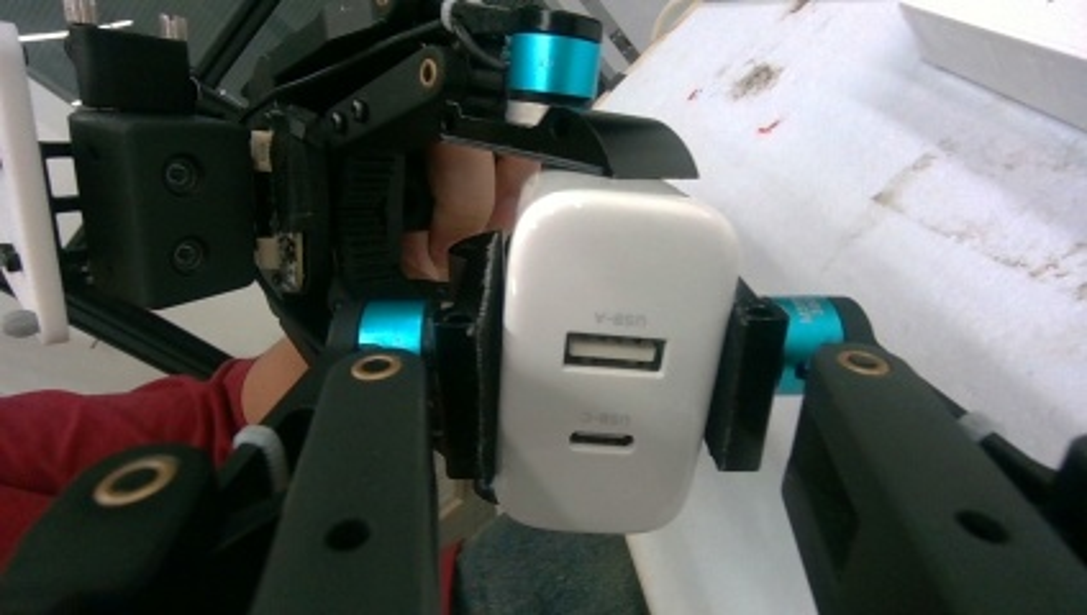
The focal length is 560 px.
width (the white charger at x=624, y=249) ... 3.3 cm.
the white charger at x=624, y=249 long side ... 5.7 cm.
